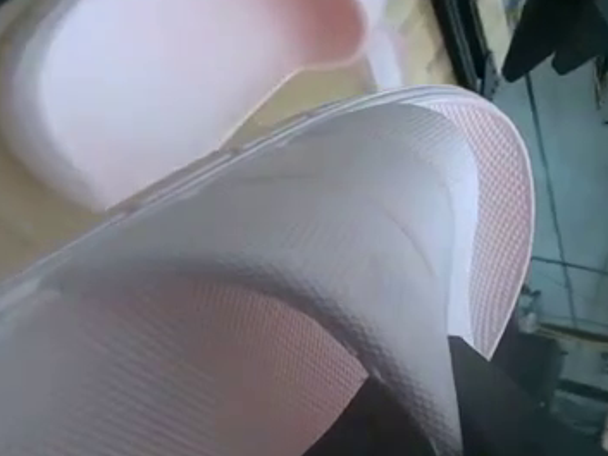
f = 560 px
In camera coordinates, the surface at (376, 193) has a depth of 115 millimetres.
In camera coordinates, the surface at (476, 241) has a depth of 161 millimetres.
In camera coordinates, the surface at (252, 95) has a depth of 259 millimetres.
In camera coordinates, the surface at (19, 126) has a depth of 204 millimetres.
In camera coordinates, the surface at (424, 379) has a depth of 82 millimetres.
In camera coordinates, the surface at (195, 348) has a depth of 131 millimetres.
